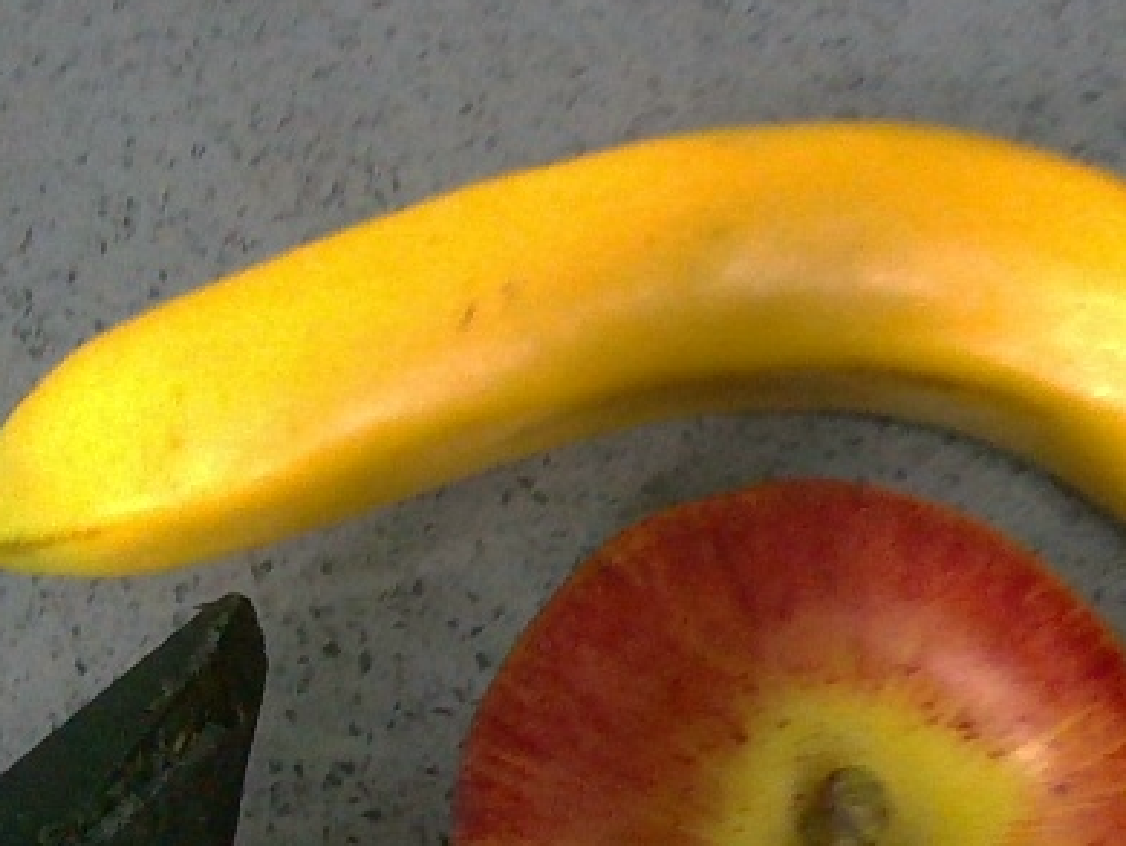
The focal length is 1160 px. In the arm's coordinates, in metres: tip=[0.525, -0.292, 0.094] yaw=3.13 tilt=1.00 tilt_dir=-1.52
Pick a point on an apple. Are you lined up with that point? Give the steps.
Apple: at (824, 821)
Where the gripper would land if lowered vertically: (720, 614)
Offset right in the picture ≈ 0.008 m
Offset up in the picture ≈ -0.017 m
Picture right, in the arm's axes = (cos(yaw), sin(yaw)) = (cos(3.13), sin(3.13)) = (-1.000, 0.012)
Picture up, in the arm's axes = (-sin(yaw), cos(yaw)) = (-0.012, -1.000)
Move = offset right × picture right + offset up × picture up = 0.008 × (-1.000, 0.012) + (-0.017) × (-0.012, -1.000) = (-0.008, 0.017) m
Target = tip + move = (0.525, -0.292) + (-0.008, 0.017) = (0.517, -0.275) m
Distance to move = √((-0.008)² + 0.017²) = 0.019 m
Lined up (within 0.02 m)? 0.019 < 0.02, so yes
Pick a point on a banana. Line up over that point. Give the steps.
Banana: at (708, 313)
Where the gripper would land if lowered vertically: (720, 614)
Offset right in the picture ≈ 0.000 m
Offset up in the picture ≈ 0.042 m
Picture right, in the arm's axes = (cos(yaw), sin(yaw)) = (cos(3.13), sin(3.13)) = (-1.000, 0.012)
Picture up, in the arm's axes = (-sin(yaw), cos(yaw)) = (-0.012, -1.000)
Move = offset right × picture right + offset up × picture up = 0.000 × (-1.000, 0.012) + 0.042 × (-0.012, -1.000) = (-0.001, -0.042) m
Target = tip + move = (0.525, -0.292) + (-0.001, -0.042) = (0.524, -0.334) m
Distance to move = √((-0.001)² + (-0.042)²) = 0.042 m
Lined up before moving (within 0.02 m)? 0.042 ≥ 0.02, so no
